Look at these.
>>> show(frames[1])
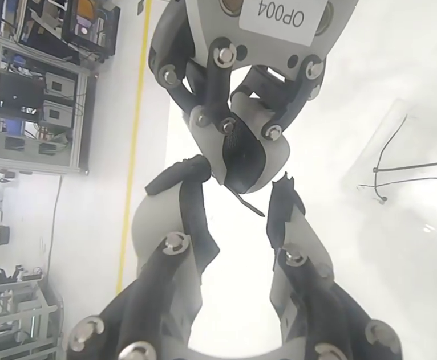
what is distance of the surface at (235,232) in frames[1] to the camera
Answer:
0.41 m
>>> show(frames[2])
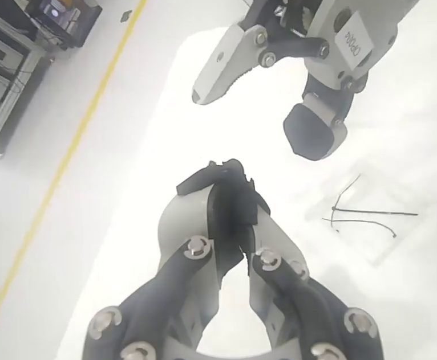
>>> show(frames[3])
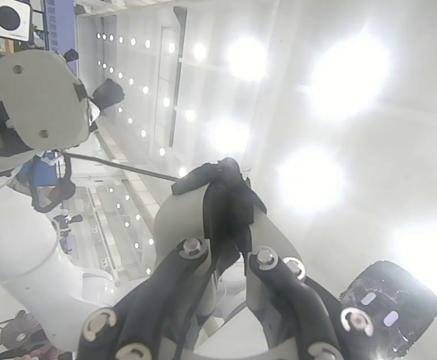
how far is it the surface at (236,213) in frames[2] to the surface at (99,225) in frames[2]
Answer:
1.73 m
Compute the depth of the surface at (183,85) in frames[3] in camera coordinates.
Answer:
6.38 m
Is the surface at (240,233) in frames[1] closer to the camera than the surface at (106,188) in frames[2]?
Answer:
Yes
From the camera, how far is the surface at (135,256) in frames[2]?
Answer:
0.50 m
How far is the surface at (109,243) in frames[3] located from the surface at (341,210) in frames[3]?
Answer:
5.09 m
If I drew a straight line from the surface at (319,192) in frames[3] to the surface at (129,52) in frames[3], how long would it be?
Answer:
6.28 m
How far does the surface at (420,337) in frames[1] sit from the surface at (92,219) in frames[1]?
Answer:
3.05 m
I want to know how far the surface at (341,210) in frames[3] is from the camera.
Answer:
3.84 m
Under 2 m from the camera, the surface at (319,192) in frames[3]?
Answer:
No
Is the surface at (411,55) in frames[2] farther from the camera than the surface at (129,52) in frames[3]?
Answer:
No
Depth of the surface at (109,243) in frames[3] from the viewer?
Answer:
6.05 m
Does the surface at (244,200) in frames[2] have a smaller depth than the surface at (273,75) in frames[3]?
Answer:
Yes
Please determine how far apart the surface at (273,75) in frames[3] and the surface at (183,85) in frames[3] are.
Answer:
2.54 m
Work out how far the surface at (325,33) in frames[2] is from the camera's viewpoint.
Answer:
0.14 m
